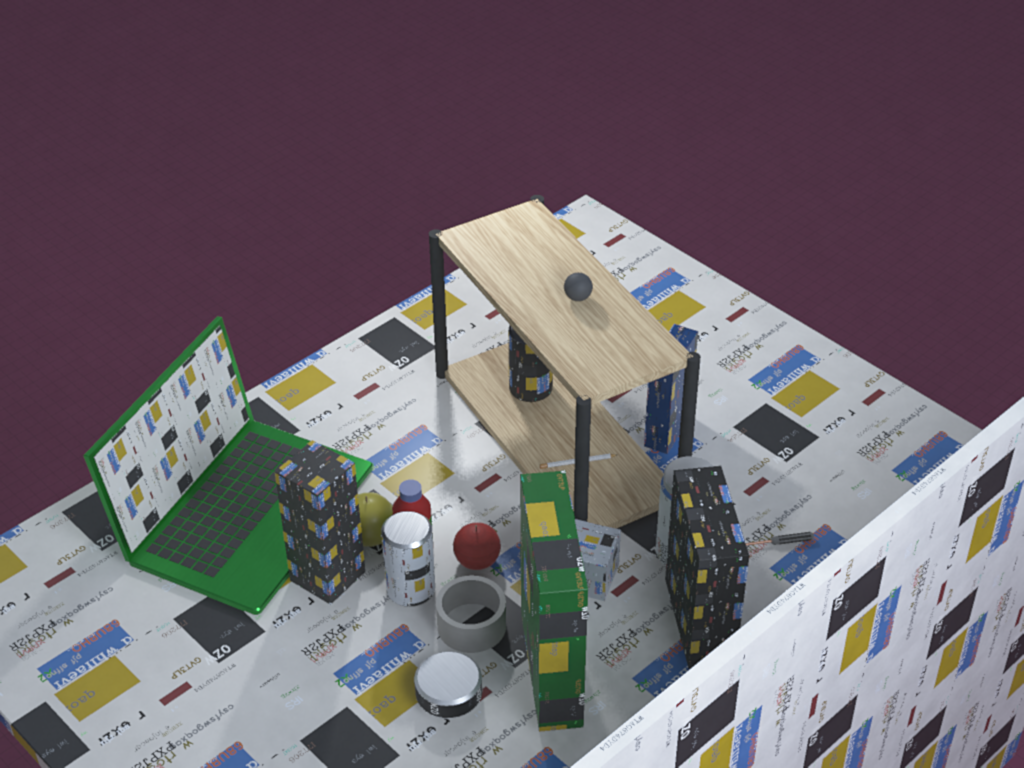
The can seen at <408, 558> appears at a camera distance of 221 centimetres.
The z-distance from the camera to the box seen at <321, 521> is 217 centimetres.
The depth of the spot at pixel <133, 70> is 446 centimetres.
